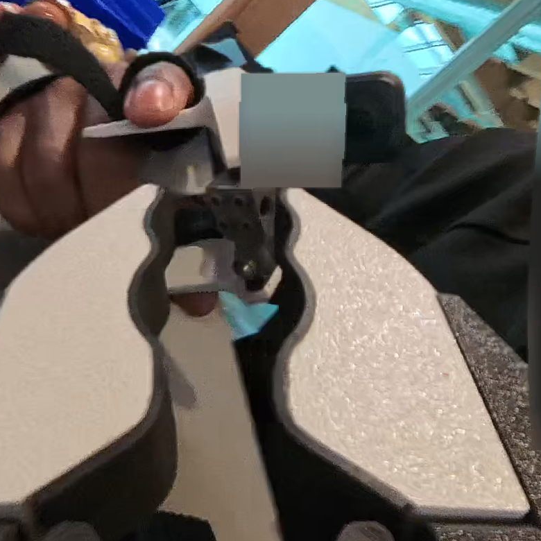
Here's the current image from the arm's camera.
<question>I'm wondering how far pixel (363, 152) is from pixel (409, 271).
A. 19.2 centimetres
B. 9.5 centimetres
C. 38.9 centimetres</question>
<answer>A</answer>
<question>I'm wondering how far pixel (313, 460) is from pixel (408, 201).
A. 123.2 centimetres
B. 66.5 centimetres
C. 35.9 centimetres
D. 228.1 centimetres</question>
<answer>C</answer>
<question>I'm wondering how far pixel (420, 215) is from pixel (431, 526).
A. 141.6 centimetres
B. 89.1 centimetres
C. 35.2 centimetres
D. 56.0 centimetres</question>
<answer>C</answer>
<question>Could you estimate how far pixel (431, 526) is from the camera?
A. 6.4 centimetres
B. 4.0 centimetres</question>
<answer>A</answer>
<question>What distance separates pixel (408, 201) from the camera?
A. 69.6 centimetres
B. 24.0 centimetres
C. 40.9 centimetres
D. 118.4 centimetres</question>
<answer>C</answer>
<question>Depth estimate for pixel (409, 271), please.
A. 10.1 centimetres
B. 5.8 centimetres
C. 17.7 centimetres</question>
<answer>A</answer>
